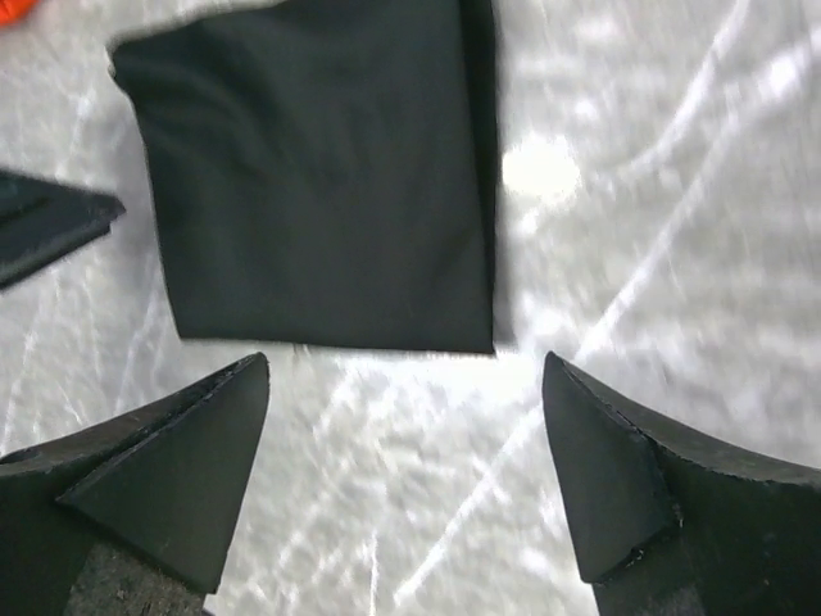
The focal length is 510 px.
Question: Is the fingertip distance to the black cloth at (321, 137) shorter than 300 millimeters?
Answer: yes

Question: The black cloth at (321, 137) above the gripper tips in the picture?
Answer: yes

